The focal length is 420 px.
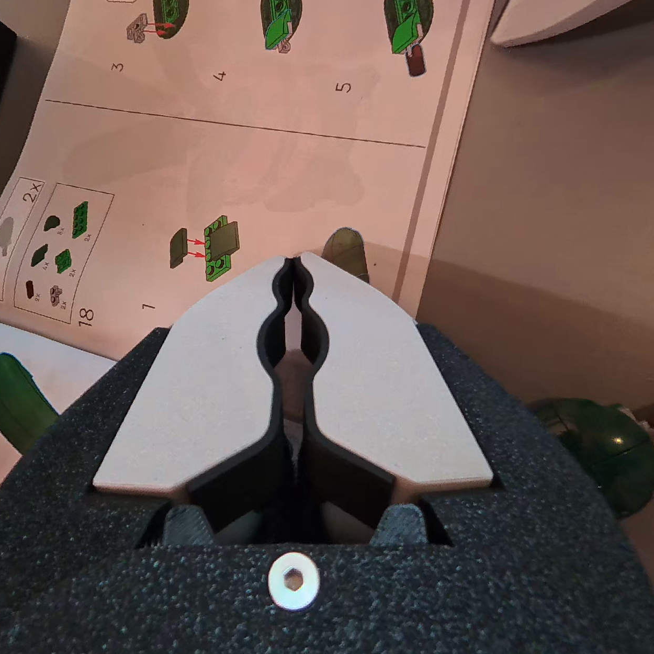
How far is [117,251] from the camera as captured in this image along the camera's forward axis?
154 millimetres

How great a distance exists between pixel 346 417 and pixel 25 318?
0.152m

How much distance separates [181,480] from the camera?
65mm

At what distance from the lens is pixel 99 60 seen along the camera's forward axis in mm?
163

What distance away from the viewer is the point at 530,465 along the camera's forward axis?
0.071m

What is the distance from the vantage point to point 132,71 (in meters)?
0.160

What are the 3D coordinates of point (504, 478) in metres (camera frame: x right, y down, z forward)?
(0.026, 0.022, 0.069)

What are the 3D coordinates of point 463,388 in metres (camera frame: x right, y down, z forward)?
(0.025, 0.011, 0.083)

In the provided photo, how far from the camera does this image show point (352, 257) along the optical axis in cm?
14.2

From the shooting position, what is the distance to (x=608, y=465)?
0.120 meters

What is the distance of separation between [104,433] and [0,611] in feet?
0.084

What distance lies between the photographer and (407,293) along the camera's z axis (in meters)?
0.138

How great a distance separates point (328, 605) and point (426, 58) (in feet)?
0.512

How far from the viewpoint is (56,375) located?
150mm

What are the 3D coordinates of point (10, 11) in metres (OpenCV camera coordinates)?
(-0.150, -0.149, 0.173)
